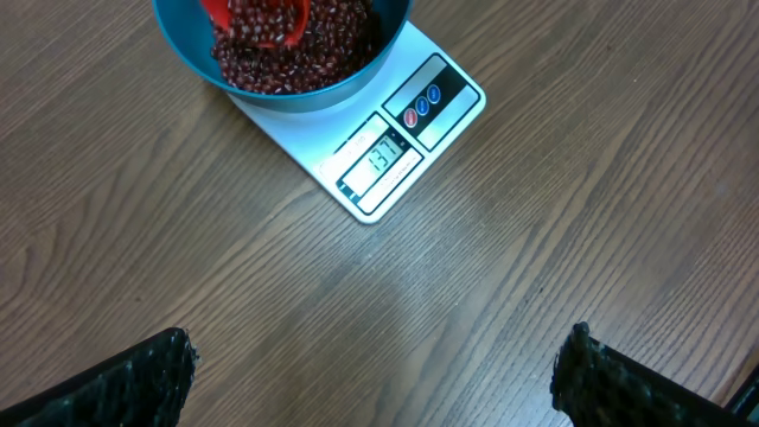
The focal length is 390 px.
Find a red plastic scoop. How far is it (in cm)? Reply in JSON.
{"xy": [256, 19], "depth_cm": 26.1}
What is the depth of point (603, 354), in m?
0.08
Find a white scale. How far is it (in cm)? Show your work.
Pixel: (368, 142)
Edge pixels: (300, 164), (422, 34)
Apparent size = √((422 − 300)² + (164 − 34)²) = 178 px
Actual size ≈ 15.0 cm
Distance from the camera = focal length × actual size ÷ apparent size = 390 × 15.0 ÷ 178 = 32.9 cm
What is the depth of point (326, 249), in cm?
31.9
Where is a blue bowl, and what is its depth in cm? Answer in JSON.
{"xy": [193, 33], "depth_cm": 26.8}
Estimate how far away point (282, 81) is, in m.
0.28
